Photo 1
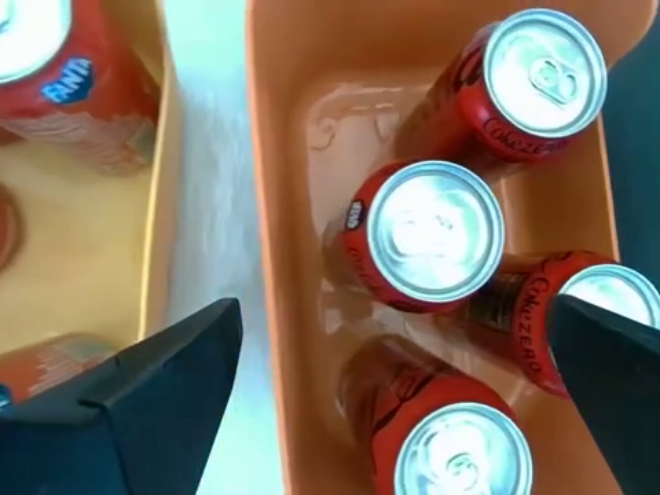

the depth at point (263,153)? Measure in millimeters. Its depth is about 174 millimeters.
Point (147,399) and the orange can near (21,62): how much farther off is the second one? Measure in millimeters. It's 87 millimeters deeper.
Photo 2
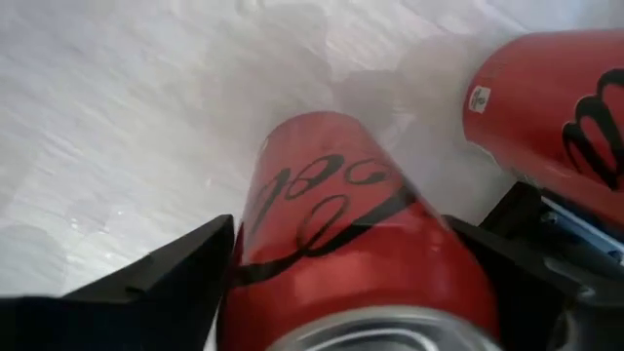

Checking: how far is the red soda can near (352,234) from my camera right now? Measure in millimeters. Estimated at 66 millimeters.
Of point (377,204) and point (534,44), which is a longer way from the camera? Point (534,44) is more distant.
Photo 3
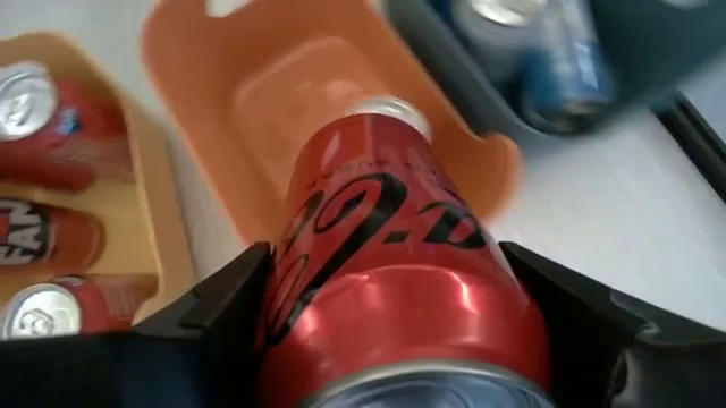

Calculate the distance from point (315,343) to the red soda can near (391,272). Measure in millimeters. The distance is about 18 millimeters.
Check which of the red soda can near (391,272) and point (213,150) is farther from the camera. It's point (213,150).
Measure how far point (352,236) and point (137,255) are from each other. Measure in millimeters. Roughly 369 millimeters in a straight line.
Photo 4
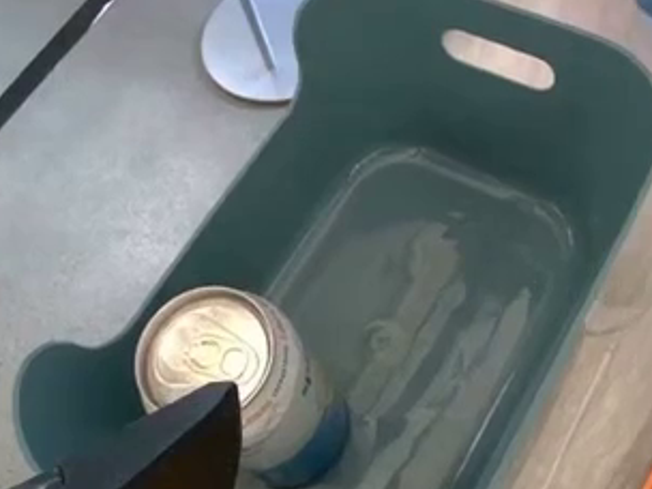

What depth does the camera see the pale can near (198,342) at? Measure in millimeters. Somewhere near 266 millimeters.
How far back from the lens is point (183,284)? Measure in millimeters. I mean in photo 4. It's roughly 349 millimeters from the lens.
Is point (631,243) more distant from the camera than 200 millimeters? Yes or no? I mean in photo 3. Yes.
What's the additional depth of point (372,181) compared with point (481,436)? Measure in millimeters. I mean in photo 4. Point (372,181) sits 83 millimeters further back.
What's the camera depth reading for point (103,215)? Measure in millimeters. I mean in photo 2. Approximately 176 millimeters.
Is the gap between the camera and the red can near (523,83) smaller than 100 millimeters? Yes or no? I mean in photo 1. No.
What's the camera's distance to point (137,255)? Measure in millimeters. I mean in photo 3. It's about 366 millimeters away.
